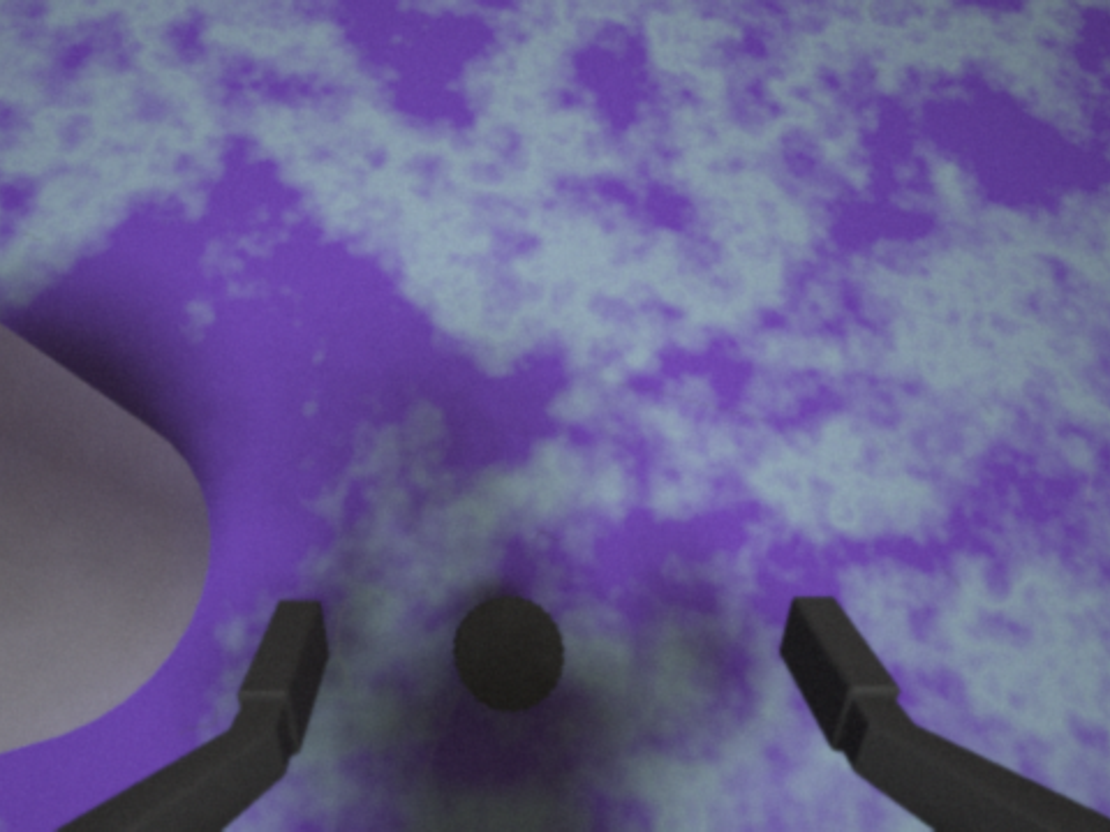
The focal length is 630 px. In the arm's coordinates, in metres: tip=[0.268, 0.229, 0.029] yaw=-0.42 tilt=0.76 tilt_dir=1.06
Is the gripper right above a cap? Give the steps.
Cap: at (509, 652)
Spot straight below the gripper: (522, 626)
Error right in the picture ≈ -0.003 m
Error up in the picture ≈ -0.006 m
Picture right, in the arm's axes = (cos(yaw), sin(yaw)) = (cos(-0.42), sin(-0.42)) = (0.913, -0.408)
Picture up, in the arm's axes = (-sin(yaw), cos(yaw)) = (0.408, 0.913)
Move = error right × picture right + error up × picture up = -0.003 × (0.913, -0.408) + (-0.006) × (0.408, 0.913) = (-0.005, -0.004) m
Target = tip + move = (0.268, 0.229) + (-0.005, -0.004) = (0.263, 0.225) m
Length of the move = √((-0.005)² + (-0.004)²) = 0.006 m
Lined up (within 0.02 m)? 0.006 < 0.02, so yes
